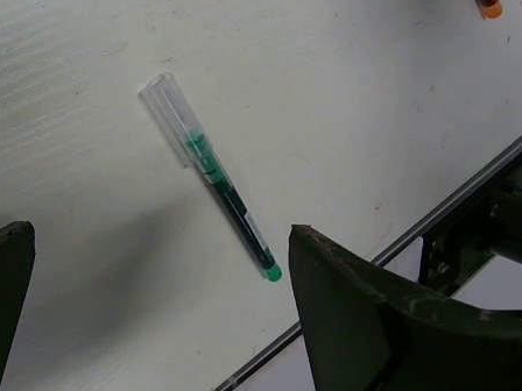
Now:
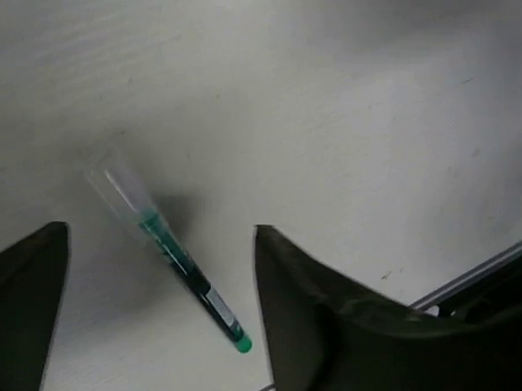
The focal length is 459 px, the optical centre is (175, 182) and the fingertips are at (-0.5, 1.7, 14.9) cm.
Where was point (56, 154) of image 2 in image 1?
[125, 74]
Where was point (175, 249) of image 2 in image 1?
[217, 170]
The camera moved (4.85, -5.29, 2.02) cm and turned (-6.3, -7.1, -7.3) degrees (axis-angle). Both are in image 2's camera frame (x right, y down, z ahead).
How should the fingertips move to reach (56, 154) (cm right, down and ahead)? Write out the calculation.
Match in image 1: (125, 74)
Lens distortion: small
With the camera's turn undone = (125, 74) rotated by (6.3, 7.1, 7.3) degrees = (199, 18)
Shift in x = 199 - 56 = 143 px
Pixels from centre = 199 - 175 = 24 px
Depth = (focal length × move right - pixels from centre × move ahead) / shift = (459 × 4.85 - 24 × 2.02) / 143 = (2226.15 - 48.48) / 143 = 2177.67 / 143 = 15.2 cm
Right of the camera = (x - centre x) × depth / focal length = (56 - 175) × 15.2 / 459 = -3.9 cm
Down from the camera = (y - centre y) × depth / focal length = (154 - 182) × 15.2 / 459 = -0.9 cm
From the fingertips = (right, down, depth) - fingertips = (-3.9, -0.9, 15.2) - (-0.5, 1.7, 14.9) = (-3.4, -2.6, 0.3) cm
Between the fingers? no
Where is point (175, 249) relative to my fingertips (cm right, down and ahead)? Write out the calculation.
Match in image 1: (217, 170)
Lens distortion: small
With the camera's turn undone = (217, 170) rotated by (6.3, 7.1, 7.3) degrees = (280, 128)
Shift in y = 128 - 249 = -121 px
Pixels from centre = 128 - 182 = -54 px
Depth = (focal length × move down - pixels from centre × move ahead) / shift = (459 × (-5.29) - (-54) × 2.02) / (-121) = (-2428.11 - (-109.08)) / (-121) = -2319.03 / (-121) = 19.2 cm
Right of the camera = (x - centre x) × depth / focal length = (175 - 175) × 19.2 / 459 = 0.0 cm
Down from the camera = (y - centre y) × depth / focal length = (249 - 182) × 19.2 / 459 = 2.8 cm
From the fingertips = (right, down, depth) - fingertips = (0.0, 2.8, 19.2) - (-0.5, 1.7, 14.9) = (0.5, 1.1, 4.3) cm
Between the fingers? no
